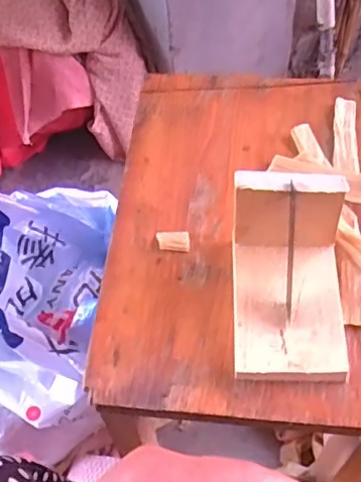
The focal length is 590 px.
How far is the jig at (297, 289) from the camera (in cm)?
40.1
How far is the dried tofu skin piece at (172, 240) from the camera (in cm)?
47.2
